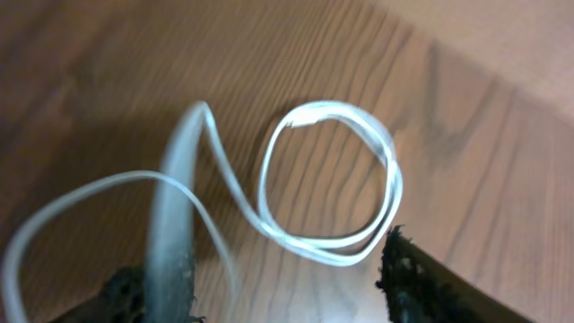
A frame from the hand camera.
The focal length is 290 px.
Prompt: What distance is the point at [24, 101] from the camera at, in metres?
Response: 0.156 metres

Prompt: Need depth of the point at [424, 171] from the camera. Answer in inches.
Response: 8.1 inches

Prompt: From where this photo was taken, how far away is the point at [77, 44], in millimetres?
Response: 172 millimetres

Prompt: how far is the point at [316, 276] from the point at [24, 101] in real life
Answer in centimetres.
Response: 18.8 centimetres

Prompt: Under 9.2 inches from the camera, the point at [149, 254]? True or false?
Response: True

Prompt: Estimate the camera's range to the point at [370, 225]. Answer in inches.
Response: 7.3 inches

